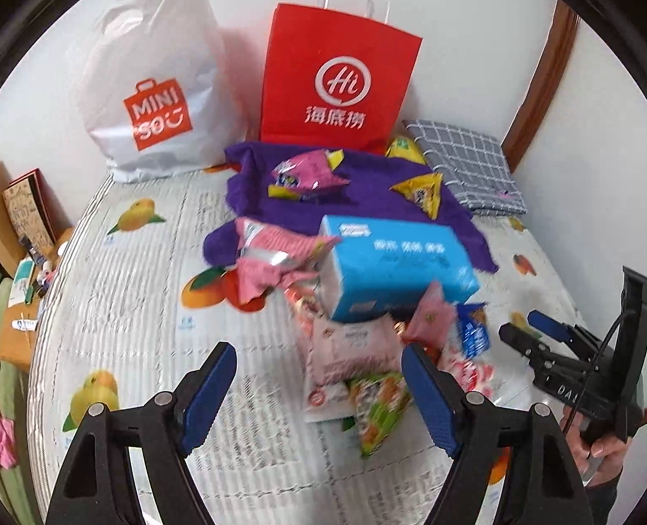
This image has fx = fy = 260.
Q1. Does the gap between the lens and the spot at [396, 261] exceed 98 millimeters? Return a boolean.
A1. True

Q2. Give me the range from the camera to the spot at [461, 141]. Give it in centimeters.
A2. Roughly 50.0 centimeters from the viewpoint.

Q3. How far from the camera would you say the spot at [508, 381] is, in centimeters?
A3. About 21.5 centimeters from the camera.

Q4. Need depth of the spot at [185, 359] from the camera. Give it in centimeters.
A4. Approximately 18.0 centimeters.

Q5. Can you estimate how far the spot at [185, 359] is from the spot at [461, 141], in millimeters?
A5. I'd say 658 millimeters.

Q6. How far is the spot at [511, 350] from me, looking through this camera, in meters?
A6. That's 0.246 meters.

